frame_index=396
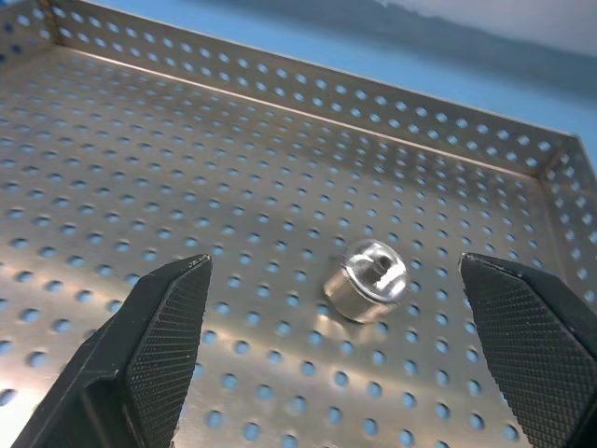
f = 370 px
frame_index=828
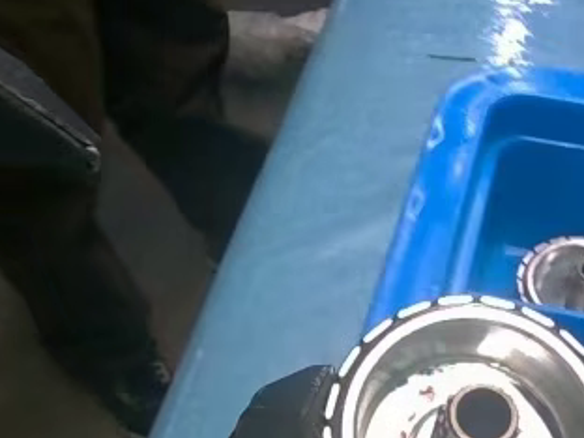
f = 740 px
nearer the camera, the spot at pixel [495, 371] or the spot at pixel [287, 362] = The spot at pixel [495, 371]
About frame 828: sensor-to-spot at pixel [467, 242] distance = 166 mm
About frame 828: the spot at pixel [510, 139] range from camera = 185 mm
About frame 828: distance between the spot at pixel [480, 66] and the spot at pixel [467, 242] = 141 mm
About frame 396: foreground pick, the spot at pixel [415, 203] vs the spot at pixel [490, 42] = The spot at pixel [415, 203]
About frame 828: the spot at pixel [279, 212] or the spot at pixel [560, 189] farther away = The spot at pixel [279, 212]
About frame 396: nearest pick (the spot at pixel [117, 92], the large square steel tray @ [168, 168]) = The large square steel tray @ [168, 168]
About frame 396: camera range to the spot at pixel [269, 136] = 265 mm
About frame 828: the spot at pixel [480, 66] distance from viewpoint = 287 mm
